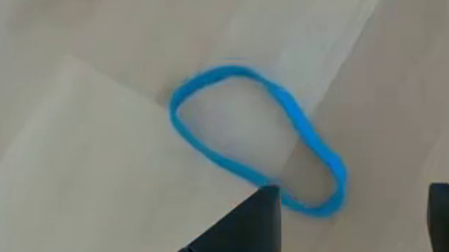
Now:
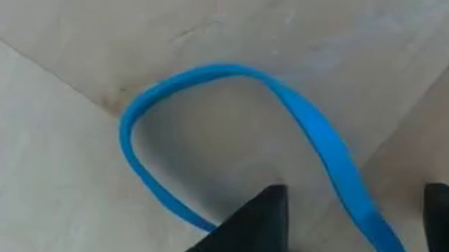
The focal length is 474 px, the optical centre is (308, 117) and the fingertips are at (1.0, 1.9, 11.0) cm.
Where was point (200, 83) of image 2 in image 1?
[215, 82]
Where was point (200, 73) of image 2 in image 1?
[212, 74]
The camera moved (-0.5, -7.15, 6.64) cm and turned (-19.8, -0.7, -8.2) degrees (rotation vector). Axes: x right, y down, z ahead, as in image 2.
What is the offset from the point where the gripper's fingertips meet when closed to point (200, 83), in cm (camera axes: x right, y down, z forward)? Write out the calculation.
In image 1: (215, 82)
Lens distortion: small
With the camera's turn undone = (215, 82) rotated by (19.8, 0.7, 8.2) degrees = (231, -108)
Disparity in y = -108 - 83 = -191 px
Pixels from centre = -108 - 117 = -225 px
Depth = (focal length × move down - pixels from centre × move ahead) / disparity = (474 × (-7.15) - (-225) × 6.64) / (-191) = (-3389.1 - (-1494)) / (-191) = -1895.1 / (-191) = 9.9 cm
Right of the camera = (x - centre x) × depth / focal length = (200 - 308) × 9.9 / 474 = -2.3 cm
Down from the camera = (y - centre y) × depth / focal length = (83 - 117) × 9.9 / 474 = -0.7 cm
From the fingertips = (right, down, depth) - fingertips = (-2.3, -0.7, 9.9) - (1.0, 1.9, 11.0) = (-3.3, -2.6, -1.1) cm
Between the fingers? no
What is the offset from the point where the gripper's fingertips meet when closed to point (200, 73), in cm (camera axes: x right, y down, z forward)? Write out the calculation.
In image 1: (212, 74)
Lens distortion: small
With the camera's turn undone = (212, 74) rotated by (19.8, 0.7, 8.2) degrees = (229, -118)
Disparity in y = -118 - 73 = -191 px
Pixels from centre = -118 - 117 = -235 px
Depth = (focal length × move down - pixels from centre × move ahead) / disparity = (474 × (-7.15) - (-235) × 6.64) / (-191) = (-3389.1 - (-1560.4)) / (-191) = -1828.7 / (-191) = 9.6 cm
Right of the camera = (x - centre x) × depth / focal length = (200 - 308) × 9.6 / 474 = -2.2 cm
Down from the camera = (y - centre y) × depth / focal length = (73 - 117) × 9.6 / 474 = -0.9 cm
From the fingertips = (right, down, depth) - fingertips = (-2.2, -0.9, 9.6) - (1.0, 1.9, 11.0) = (-3.2, -2.8, -1.4) cm
Between the fingers? no
